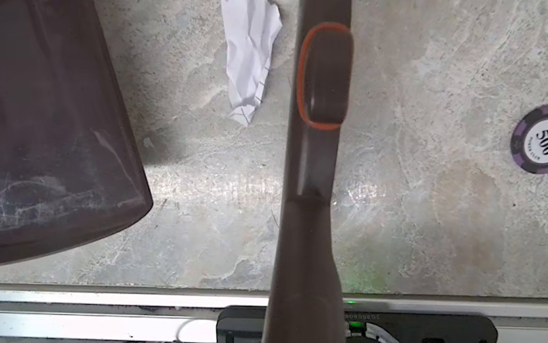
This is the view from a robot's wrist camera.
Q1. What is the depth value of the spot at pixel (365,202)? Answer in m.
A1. 0.291m or so.

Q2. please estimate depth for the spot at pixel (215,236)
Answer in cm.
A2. The camera is 30.5cm from the spot at pixel (215,236).

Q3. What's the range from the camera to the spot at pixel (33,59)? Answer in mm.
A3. Somewhere near 216mm.

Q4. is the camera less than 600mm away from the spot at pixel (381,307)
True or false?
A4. True.

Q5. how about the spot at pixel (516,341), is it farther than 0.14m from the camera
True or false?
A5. True.

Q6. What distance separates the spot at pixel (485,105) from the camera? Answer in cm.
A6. Looks like 26.8cm.

